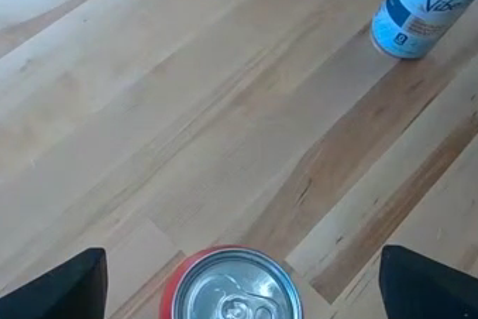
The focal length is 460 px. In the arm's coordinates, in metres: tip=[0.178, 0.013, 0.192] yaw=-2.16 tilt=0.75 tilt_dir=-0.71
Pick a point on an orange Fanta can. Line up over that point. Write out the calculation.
Orange Fanta can: at (230, 318)
Spot straight below the gripper: (207, 317)
Error right in the image ≈ 0.010 m
Error up in the image ≈ -0.001 m
Image right, in the arm's axes = (cos(yaw), sin(yaw)) = (cos(-2.16), sin(-2.16)) = (-0.556, -0.831)
Image up, in the arm's axes = (-sin(yaw), cos(yaw)) = (0.831, -0.556)
Move = error right × image right + error up × image up = 0.010 × (-0.556, -0.831) + (-0.001) × (0.831, -0.556) = (-0.006, -0.008) m
New position = tip + move = (0.178, 0.013) + (-0.006, -0.008) = (0.172, 0.005) m
Distance to move = √((-0.006)² + (-0.008)²) = 0.010 m
Lined up before the move (within 0.02 m)? 0.010 < 0.02, so yes
